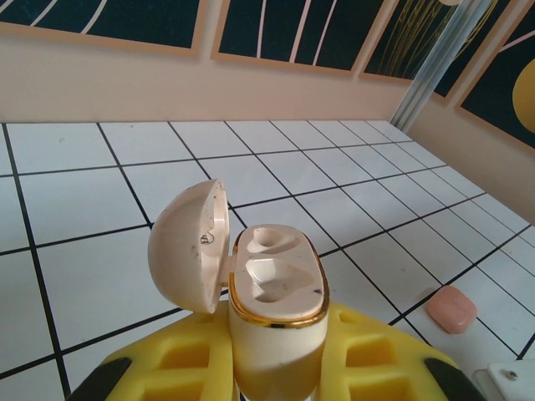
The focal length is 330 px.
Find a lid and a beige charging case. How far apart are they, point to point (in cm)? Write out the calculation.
Lid: pixel (188, 241), depth ≈ 6.2 cm
Beige charging case: pixel (273, 276), depth ≈ 8.1 cm
Offset in the image plane ≈ 2.0 cm
Depth offset = 8.1 - 6.2 = 1.9 cm
Distance = √(offset in the image plane² + depth offset²) = √(2.0² + 1.9²) = 2.8 cm
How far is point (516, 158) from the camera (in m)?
0.708
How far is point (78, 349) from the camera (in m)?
0.229
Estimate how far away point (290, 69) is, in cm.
57.1
